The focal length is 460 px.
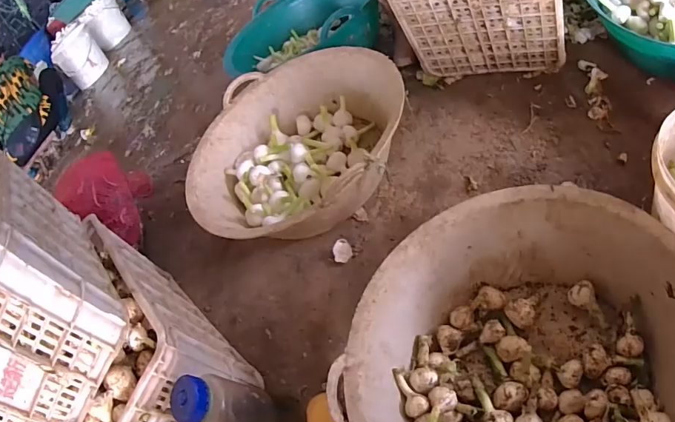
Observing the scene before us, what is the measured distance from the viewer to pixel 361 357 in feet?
2.022

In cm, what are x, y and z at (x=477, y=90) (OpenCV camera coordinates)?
(32.7, -30.6, 106.8)

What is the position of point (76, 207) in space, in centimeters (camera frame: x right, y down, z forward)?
(-68.8, -4.2, 104.0)

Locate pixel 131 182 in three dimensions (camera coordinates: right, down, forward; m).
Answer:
(-0.801, -0.135, 1.623)

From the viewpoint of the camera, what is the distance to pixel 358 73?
109.5cm

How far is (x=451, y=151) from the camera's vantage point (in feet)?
3.226

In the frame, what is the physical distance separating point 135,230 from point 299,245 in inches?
18.76

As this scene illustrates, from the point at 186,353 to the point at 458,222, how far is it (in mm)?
485

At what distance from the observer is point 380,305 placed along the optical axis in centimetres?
66.2

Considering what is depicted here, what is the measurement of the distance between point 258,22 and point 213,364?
1232 millimetres

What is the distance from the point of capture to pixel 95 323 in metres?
0.607

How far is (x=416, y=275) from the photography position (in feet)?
2.273

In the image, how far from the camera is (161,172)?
5.096 ft

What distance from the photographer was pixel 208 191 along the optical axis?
3.550 ft

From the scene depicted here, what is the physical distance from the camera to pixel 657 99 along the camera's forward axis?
84.5 cm
